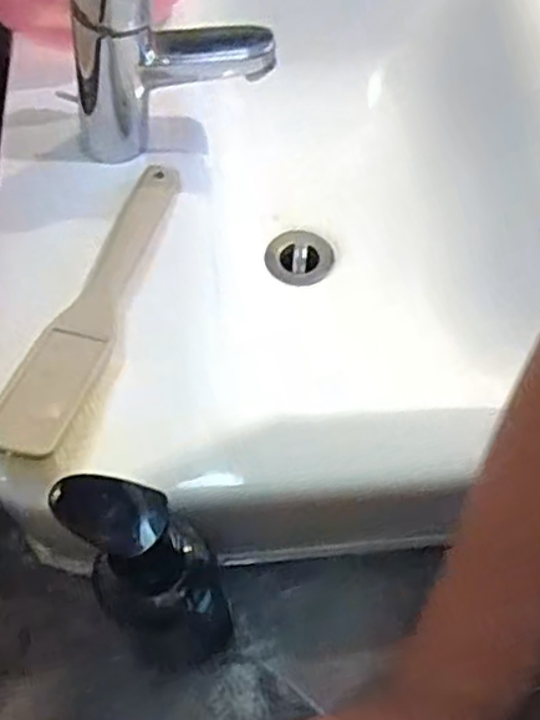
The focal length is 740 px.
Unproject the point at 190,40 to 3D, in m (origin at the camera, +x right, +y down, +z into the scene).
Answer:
(-0.046, -0.189, 0.492)

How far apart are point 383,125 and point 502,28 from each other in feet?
0.420

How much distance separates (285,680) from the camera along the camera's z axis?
0.433 metres

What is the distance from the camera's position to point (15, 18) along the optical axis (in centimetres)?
56.0

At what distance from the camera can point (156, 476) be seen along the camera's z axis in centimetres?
40.5

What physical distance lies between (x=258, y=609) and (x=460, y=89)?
1.596 ft

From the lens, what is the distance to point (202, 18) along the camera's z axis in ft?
2.045

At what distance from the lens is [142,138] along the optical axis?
1.760 feet

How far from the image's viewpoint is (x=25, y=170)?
1.719 feet

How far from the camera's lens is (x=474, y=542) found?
321mm

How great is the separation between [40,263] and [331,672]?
0.313 m

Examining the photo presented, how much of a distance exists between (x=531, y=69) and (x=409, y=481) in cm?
44.3

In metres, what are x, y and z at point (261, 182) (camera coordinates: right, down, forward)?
(-0.004, -0.145, 0.667)

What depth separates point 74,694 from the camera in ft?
1.401

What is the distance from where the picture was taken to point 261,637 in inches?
17.64

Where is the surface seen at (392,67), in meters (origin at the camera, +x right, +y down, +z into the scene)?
(0.108, -0.242, 0.673)

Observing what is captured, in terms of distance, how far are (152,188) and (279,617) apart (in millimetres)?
283

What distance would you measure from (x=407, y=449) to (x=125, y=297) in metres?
0.186
